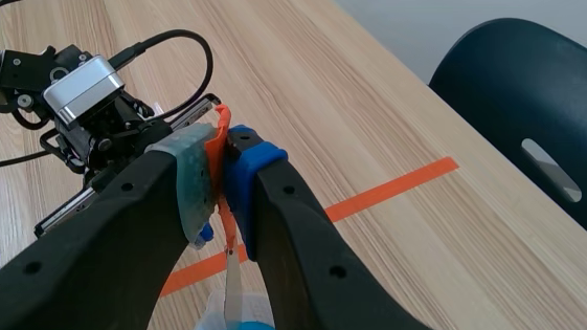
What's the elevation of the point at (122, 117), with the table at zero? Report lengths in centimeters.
21.0 cm
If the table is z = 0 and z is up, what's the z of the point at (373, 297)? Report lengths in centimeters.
36.5 cm
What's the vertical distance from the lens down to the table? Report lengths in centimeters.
42.8 cm
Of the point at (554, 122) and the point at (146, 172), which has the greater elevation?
the point at (146, 172)
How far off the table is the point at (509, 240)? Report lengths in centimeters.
0.0 cm
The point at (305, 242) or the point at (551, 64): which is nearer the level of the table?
the point at (551, 64)
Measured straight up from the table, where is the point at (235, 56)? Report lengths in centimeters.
0.0 cm
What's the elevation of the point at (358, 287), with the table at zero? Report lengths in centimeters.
36.4 cm
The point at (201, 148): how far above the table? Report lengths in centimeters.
34.0 cm
